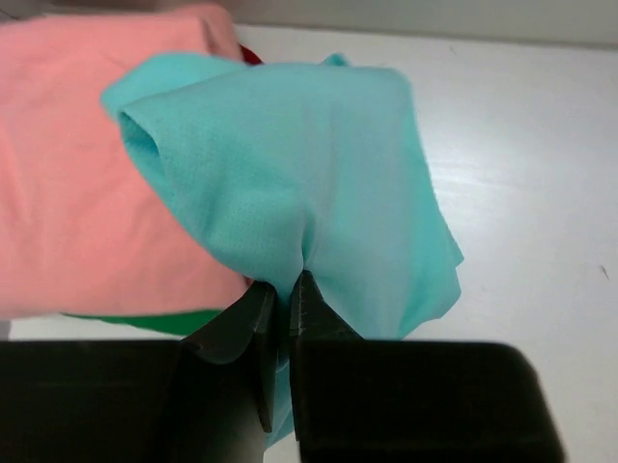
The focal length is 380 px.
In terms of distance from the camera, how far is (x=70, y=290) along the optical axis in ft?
0.784

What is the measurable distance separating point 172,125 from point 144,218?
0.136m

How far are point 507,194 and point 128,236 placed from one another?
27.9 centimetres

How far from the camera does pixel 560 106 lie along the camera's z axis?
29.1 centimetres

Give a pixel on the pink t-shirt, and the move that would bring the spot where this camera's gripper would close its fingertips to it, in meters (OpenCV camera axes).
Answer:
(77, 174), offset (-0.139, -0.056, 0.092)

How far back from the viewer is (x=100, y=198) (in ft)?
0.788

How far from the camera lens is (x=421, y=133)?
0.304 metres

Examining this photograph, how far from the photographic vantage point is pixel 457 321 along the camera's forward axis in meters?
0.302

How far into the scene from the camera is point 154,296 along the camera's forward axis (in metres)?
0.239

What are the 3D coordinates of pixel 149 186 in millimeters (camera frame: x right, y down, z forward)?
(-96, -31, 238)

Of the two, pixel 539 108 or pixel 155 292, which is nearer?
pixel 155 292

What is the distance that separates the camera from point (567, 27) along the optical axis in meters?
0.286

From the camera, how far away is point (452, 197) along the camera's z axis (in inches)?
11.86

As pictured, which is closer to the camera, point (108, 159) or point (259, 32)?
point (108, 159)

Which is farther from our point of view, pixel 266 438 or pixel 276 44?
pixel 276 44

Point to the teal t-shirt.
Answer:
(319, 183)

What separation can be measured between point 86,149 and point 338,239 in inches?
7.44

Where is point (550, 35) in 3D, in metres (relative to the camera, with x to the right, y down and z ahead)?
(0.192, -0.154, 0.289)

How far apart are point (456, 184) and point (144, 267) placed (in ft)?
0.784
